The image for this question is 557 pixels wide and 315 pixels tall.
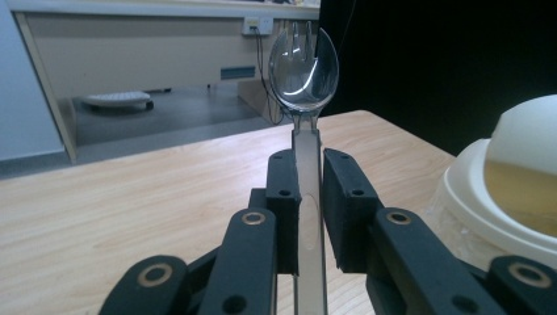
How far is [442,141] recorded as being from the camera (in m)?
1.249

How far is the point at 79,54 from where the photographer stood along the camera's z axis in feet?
3.883

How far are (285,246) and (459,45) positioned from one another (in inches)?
52.30

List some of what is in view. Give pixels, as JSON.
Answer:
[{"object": "clear plastic spork", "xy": [304, 70]}]

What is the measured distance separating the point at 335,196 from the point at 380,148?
0.529 metres

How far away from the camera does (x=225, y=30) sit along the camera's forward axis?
4.653 feet

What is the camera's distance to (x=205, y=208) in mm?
392

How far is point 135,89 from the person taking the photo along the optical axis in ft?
4.491

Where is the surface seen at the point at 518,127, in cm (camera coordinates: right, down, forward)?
(19.6, -2.3, 22.9)

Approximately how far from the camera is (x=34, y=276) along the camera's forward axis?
0.288 meters

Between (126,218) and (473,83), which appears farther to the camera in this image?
(473,83)

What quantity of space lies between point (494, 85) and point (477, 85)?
5.7 cm

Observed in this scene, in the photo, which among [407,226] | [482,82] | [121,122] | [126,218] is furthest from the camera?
[121,122]

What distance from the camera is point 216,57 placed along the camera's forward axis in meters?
1.470

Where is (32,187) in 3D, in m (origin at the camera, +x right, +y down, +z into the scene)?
(-0.342, 0.042, 0.393)

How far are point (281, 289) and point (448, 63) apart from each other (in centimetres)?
121.7

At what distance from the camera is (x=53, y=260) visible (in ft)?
0.999

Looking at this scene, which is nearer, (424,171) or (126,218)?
(126,218)
